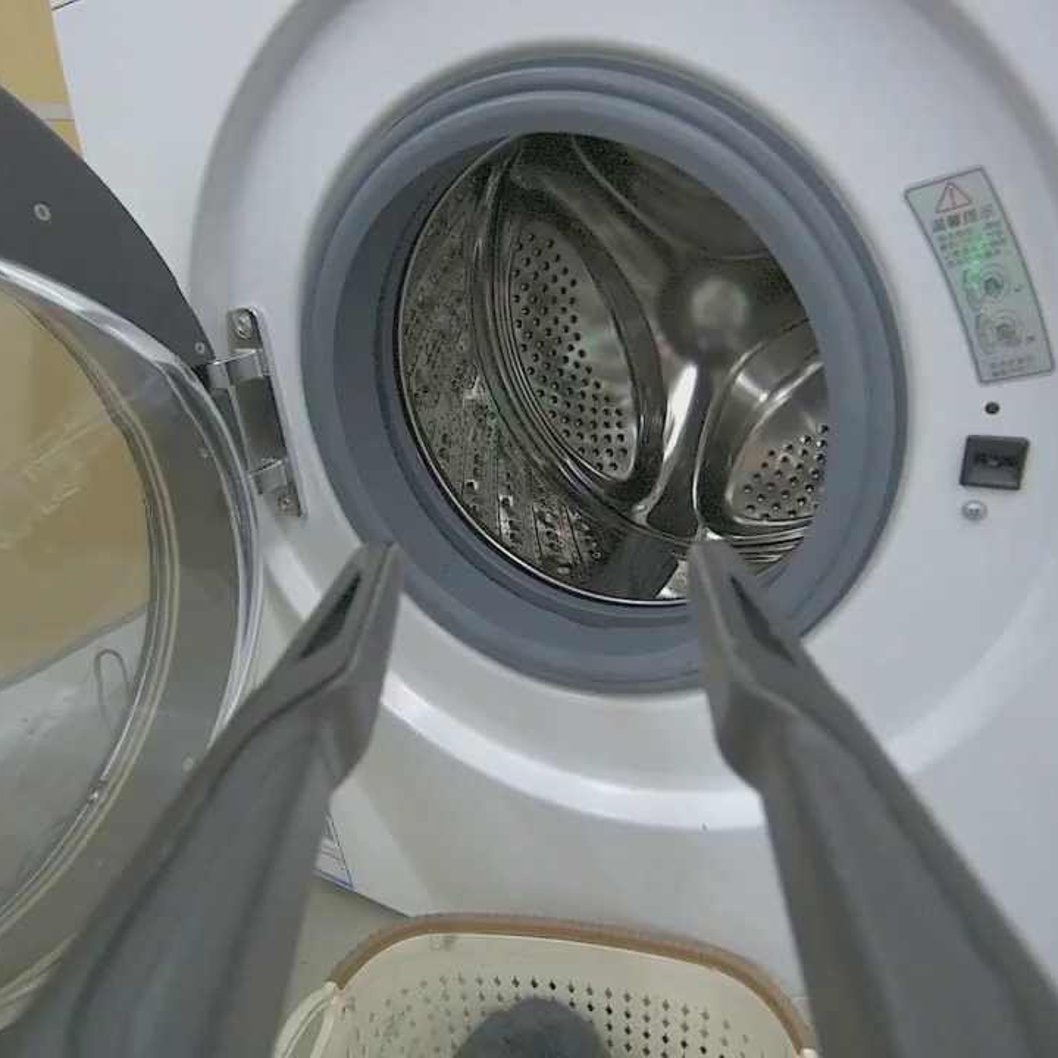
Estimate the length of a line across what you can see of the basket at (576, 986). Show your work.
True size ≈ 27.7 cm
Endpoints: (322, 986), (775, 986)
Size in pixels = 775 - 322 = 453 px
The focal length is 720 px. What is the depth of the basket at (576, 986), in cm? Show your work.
Distance from the camera = focal length × true size / size in pixels = 720 × 27.7 / 453 = 44.0 cm
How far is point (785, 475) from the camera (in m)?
0.68
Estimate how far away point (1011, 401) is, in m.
0.28
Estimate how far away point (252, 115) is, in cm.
37.9
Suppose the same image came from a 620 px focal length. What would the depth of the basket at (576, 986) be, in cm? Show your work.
Distance from the camera = focal length × true size / size in pixels = 620 × 27.7 / 453 = 37.9 cm
